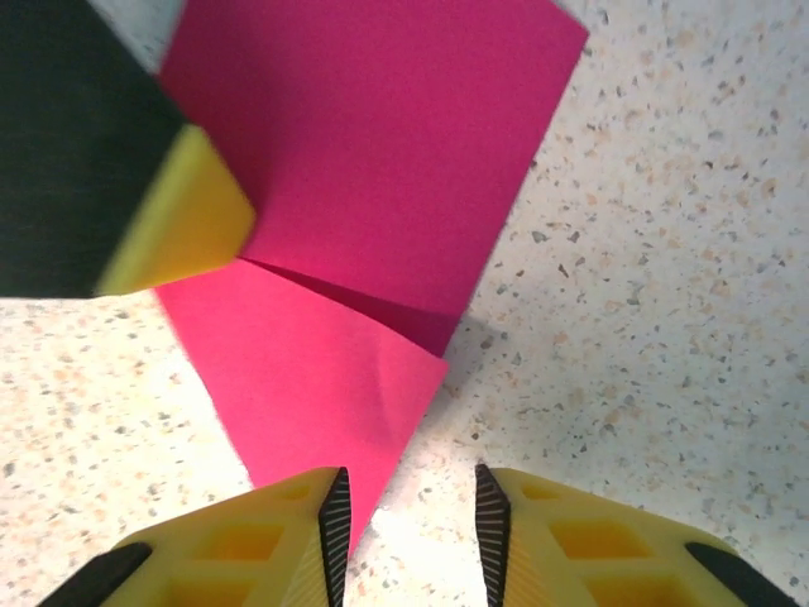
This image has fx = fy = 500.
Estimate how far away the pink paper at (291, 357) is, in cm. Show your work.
Physical size ≈ 5.7 cm
Opposite edges: (237, 452), (325, 298)
Size in the image = √((325 - 237)² + (452 - 298)²) = 177 px
Distance from the camera = focal length · physical size / size in the image = 500 · 5.7 / 177 = 16.1 cm
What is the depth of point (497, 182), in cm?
14.6
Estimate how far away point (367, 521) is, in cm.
15.1
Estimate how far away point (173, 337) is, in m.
0.167
